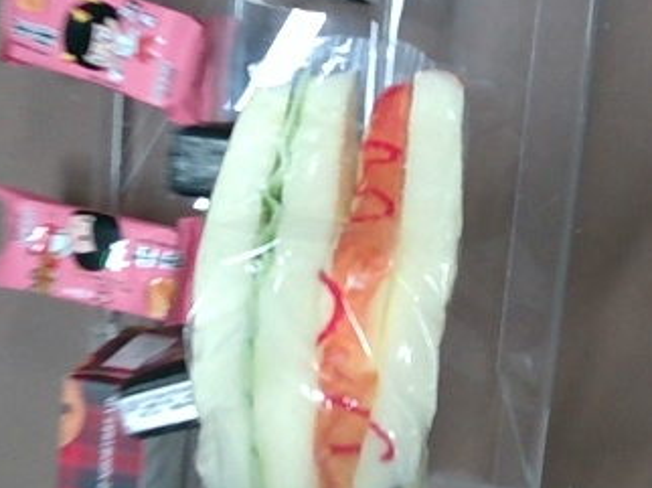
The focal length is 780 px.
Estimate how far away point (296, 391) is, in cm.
12.6
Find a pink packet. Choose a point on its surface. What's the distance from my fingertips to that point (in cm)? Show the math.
Where the fingertips would meet: pixel (316, 469), depth ≈ 15.5 cm
Pink packet: pixel (69, 27), depth ≈ 38.6 cm
Forward = object depth - fingertip depth = 38.6 - 15.5 = 23.1 cm
Right of the fingertips ≈ -13.7 cm
Down from the fingertips ≈ -14.0 cm
Distance = √(forward² + right² + down²) = √(23.1² + (-13.7)² + (-14.0)²) = 30.3 cm
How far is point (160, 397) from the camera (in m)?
0.324
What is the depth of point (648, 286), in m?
0.440
